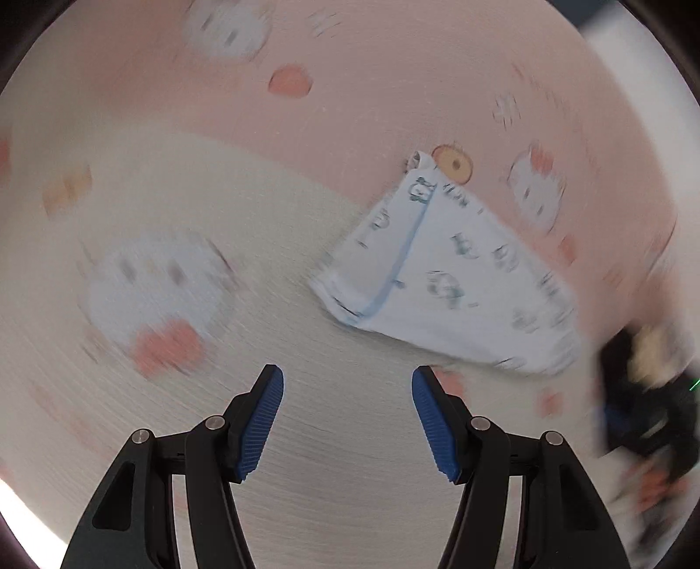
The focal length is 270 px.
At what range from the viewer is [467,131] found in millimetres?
323

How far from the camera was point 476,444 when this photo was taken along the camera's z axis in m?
0.07

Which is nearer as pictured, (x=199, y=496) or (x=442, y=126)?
(x=199, y=496)

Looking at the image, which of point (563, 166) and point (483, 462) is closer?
point (483, 462)

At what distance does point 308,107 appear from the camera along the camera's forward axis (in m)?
0.28

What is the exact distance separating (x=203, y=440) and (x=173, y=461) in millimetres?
14

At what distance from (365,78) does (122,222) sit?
1.132 feet

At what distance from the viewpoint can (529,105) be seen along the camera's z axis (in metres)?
0.28

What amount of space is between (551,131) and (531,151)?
0.223 feet

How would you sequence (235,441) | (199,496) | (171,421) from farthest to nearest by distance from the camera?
(171,421)
(235,441)
(199,496)

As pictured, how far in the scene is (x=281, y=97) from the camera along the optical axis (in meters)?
0.28

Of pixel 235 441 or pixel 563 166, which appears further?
pixel 563 166

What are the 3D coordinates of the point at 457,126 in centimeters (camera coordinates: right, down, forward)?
(16.2, -25.2, 32.0)

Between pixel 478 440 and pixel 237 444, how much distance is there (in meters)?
0.07

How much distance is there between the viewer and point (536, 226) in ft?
1.32

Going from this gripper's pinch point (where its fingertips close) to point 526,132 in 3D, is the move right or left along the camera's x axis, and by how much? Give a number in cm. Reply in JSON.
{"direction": "right", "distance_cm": 29.7}

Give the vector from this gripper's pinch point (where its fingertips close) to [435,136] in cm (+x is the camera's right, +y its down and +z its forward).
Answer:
(12.6, -26.6, 19.7)

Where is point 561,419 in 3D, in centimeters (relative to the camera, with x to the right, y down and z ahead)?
(33.7, 19.5, 29.4)

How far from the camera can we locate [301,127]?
0.902ft

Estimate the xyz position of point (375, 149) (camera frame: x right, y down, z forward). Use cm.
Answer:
(3.3, -18.3, 30.1)

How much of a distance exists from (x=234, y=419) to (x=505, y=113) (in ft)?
1.61

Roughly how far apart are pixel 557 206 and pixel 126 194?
0.67 meters

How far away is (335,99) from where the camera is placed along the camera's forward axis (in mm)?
297

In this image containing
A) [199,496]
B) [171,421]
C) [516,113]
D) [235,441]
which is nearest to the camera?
[199,496]

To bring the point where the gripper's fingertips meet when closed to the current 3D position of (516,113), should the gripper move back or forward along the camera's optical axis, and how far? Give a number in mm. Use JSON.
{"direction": "forward", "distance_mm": 166}

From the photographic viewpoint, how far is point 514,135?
12.66 inches

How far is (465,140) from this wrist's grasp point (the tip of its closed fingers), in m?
0.38
